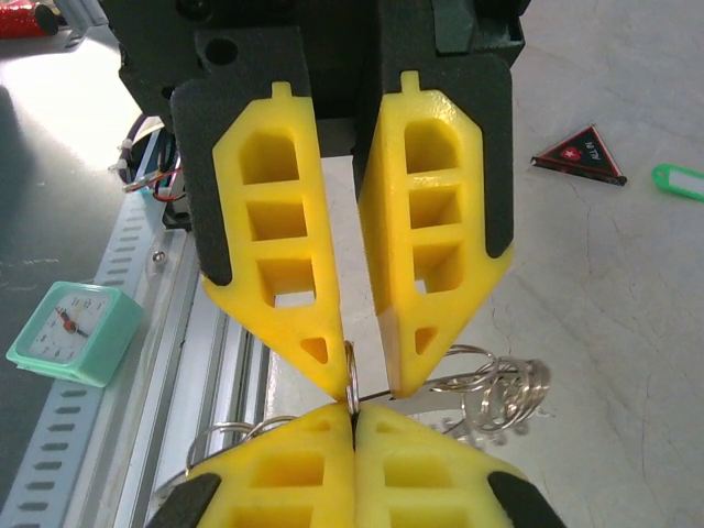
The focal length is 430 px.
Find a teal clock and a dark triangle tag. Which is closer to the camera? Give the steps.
Teal clock: at (79, 330), depth ≈ 28.1 cm
Dark triangle tag: at (583, 154), depth ≈ 33.9 cm
Compare the depths: 28.1 < 33.9
Answer: teal clock
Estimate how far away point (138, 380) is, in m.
0.287
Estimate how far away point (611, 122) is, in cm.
36.7
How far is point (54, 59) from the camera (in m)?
0.555
